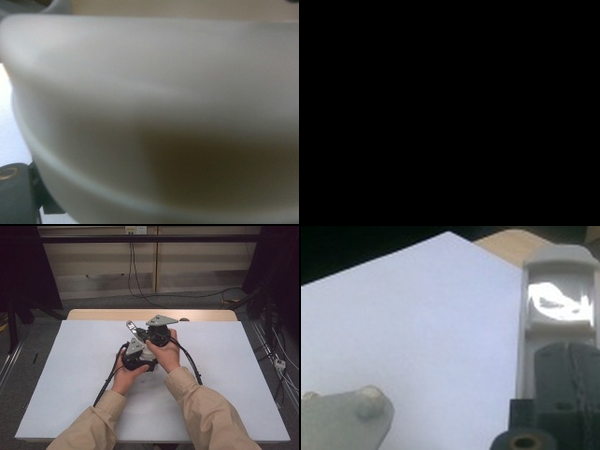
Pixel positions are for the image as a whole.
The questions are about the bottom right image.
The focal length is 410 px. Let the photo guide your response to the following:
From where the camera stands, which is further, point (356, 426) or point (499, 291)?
point (499, 291)

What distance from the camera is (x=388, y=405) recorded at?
81 millimetres

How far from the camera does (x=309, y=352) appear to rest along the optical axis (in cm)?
34.8

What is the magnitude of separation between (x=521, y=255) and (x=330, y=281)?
0.210 m

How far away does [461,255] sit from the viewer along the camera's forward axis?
45.1 cm

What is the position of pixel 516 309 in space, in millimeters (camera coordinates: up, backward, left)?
(25, -360, -59)

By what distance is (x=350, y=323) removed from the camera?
0.374 m

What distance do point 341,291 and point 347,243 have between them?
34.3cm

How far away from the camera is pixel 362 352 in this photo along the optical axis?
0.339 metres

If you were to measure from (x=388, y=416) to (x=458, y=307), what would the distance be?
29.6 centimetres

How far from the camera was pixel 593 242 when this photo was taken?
71.38 inches

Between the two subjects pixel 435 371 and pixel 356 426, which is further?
pixel 435 371

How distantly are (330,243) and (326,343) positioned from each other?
0.407 metres

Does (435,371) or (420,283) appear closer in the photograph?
(435,371)

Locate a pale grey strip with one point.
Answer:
(559,298)

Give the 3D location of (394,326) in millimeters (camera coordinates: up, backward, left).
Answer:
(9, -362, 45)

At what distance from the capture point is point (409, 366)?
1.048 ft

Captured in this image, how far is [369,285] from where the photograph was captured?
422 mm
